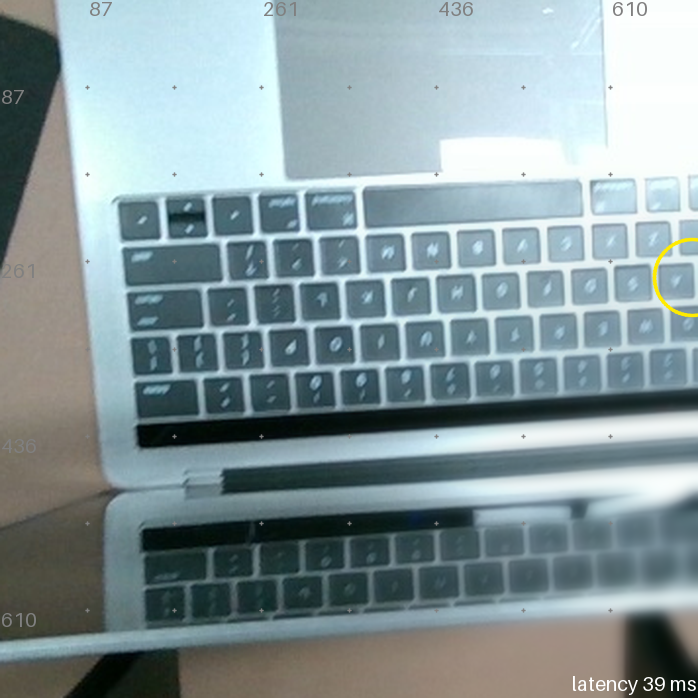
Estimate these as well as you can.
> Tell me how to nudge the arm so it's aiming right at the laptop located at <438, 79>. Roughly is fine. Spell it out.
zero centimetres right; sixteen centimetres up
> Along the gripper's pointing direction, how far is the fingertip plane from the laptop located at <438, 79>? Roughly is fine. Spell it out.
sixteen centimetres
